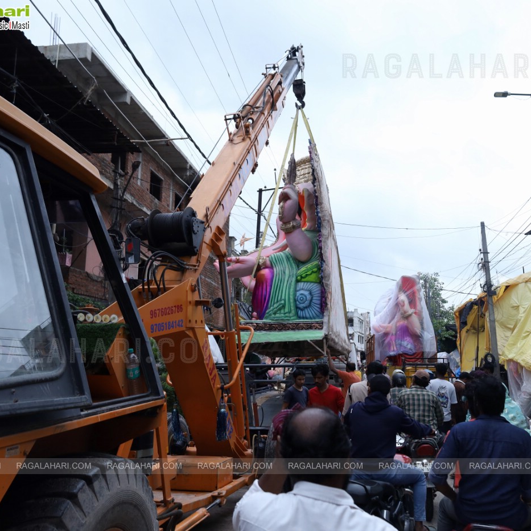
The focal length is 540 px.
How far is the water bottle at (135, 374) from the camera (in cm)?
320.1
